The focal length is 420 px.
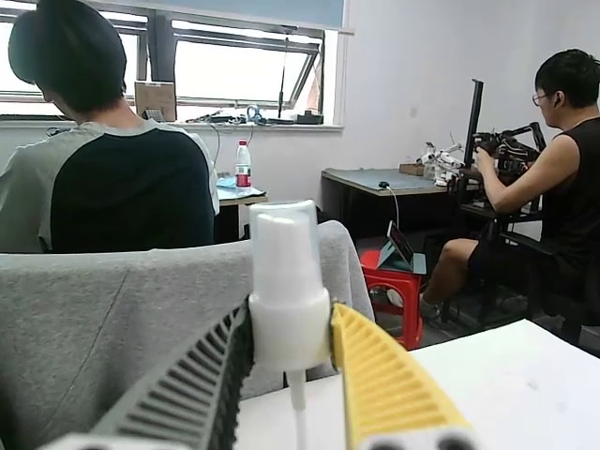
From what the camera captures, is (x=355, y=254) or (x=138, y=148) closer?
(x=355, y=254)

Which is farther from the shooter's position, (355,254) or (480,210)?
(480,210)

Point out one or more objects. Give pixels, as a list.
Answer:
- small clear plastic bottle (243,164)

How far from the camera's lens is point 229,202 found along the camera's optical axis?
156.0 centimetres

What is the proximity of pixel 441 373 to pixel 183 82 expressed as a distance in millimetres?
2048

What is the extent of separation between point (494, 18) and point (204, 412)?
3.243 meters

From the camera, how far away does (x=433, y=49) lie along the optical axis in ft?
8.589

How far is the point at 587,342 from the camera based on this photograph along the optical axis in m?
1.543

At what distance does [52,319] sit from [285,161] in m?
2.055

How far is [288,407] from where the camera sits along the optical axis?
497 millimetres

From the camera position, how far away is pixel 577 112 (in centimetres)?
143.5

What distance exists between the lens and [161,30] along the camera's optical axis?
2.039 meters

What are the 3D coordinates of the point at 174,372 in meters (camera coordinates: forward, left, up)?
(0.090, 0.027, -0.031)

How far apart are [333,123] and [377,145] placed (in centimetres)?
33.6

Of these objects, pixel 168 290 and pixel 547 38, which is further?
pixel 547 38

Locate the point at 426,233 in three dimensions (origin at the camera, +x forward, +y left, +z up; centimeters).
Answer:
(221.7, -65.5, -3.9)

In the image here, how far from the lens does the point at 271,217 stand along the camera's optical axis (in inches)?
4.42

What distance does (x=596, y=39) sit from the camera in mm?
2587
